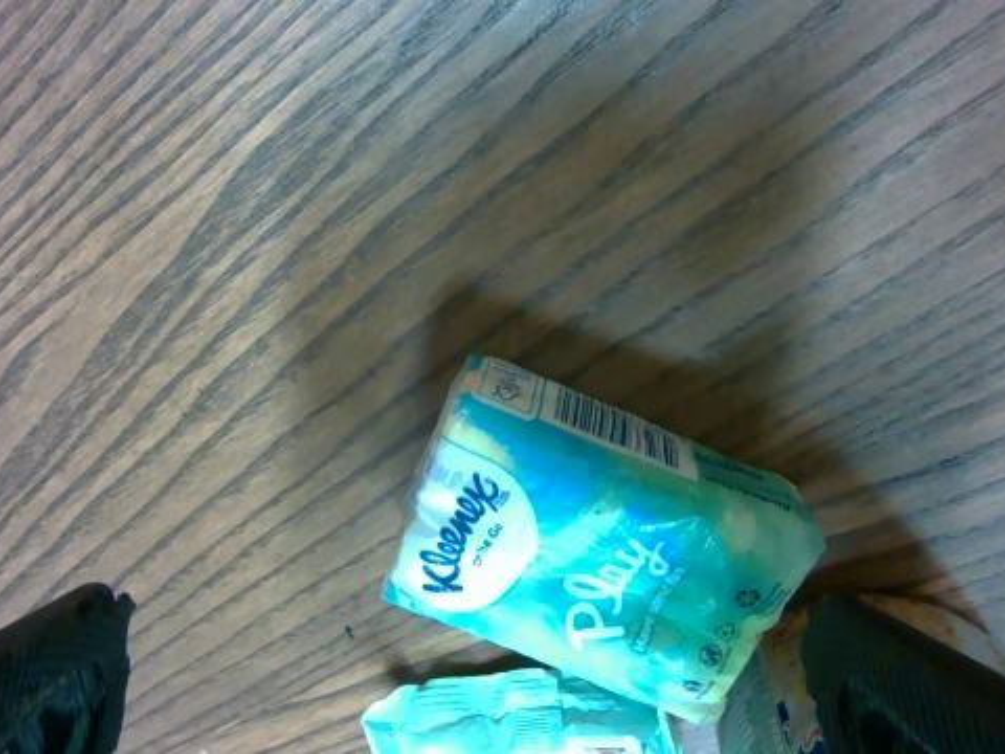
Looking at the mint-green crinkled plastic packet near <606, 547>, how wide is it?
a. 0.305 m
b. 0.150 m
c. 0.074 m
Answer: c
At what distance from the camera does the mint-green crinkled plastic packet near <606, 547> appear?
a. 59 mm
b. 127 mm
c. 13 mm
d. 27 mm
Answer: b
